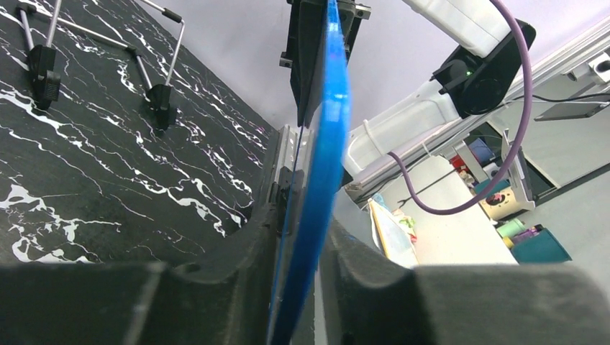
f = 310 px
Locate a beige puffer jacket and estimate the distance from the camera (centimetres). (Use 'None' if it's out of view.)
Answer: None
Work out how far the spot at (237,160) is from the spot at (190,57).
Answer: 26.6 centimetres
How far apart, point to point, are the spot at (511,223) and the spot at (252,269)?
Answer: 293.5 centimetres
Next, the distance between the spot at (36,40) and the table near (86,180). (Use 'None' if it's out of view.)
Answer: 20.5 centimetres
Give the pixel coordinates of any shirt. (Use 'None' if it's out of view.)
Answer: None
